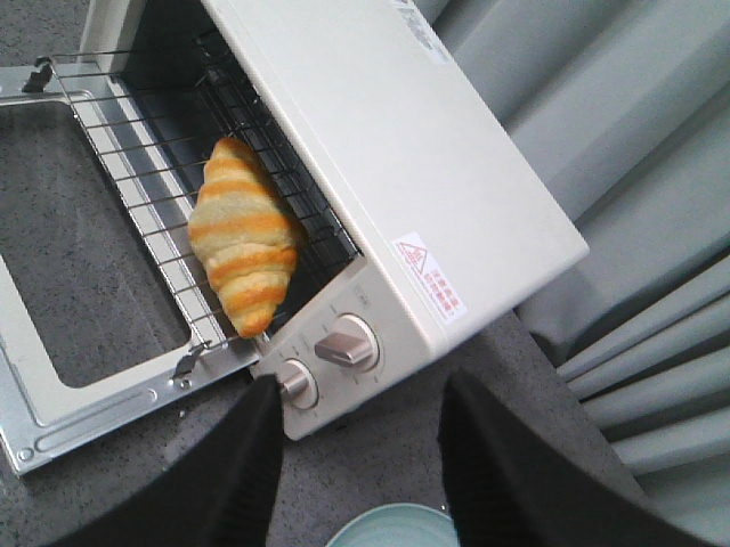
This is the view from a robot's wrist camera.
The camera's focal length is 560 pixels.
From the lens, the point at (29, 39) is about 50 cm away.
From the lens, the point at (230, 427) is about 9 cm away.
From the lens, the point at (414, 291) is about 31 cm away.
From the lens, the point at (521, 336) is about 68 cm away.
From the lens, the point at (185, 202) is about 45 cm away.
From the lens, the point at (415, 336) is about 30 cm away.
